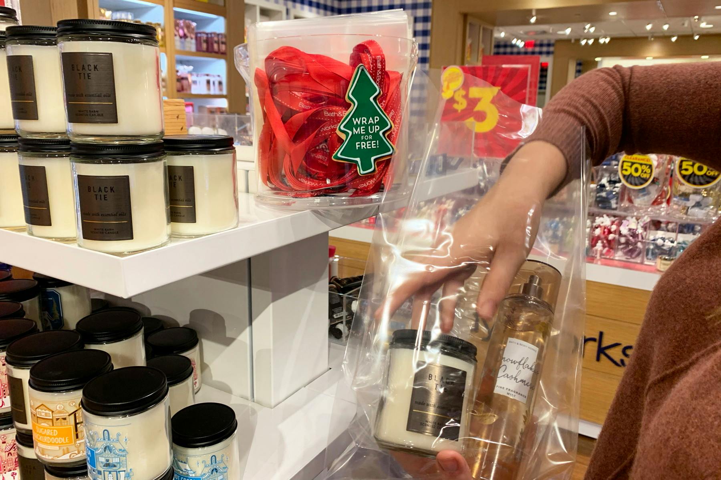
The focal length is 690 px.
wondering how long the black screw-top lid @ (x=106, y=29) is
7.6 centimeters

